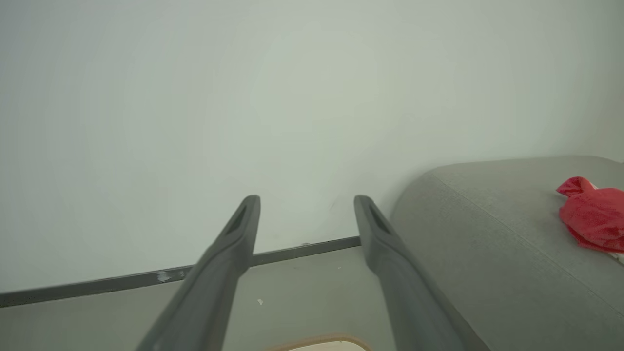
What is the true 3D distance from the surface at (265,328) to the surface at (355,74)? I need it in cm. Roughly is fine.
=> 57cm.
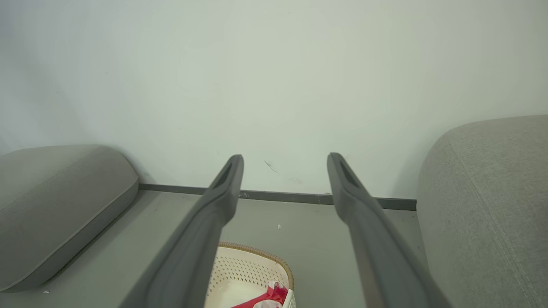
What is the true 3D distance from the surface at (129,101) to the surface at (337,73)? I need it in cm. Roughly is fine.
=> 76cm.
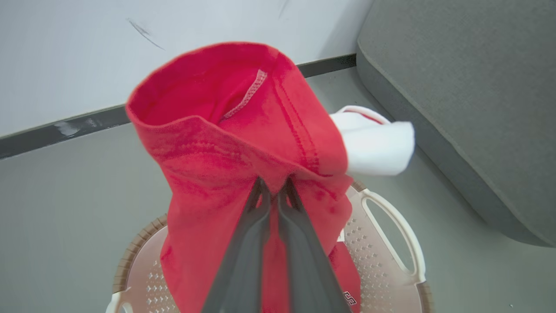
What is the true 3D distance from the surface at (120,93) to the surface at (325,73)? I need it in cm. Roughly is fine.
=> 50cm.
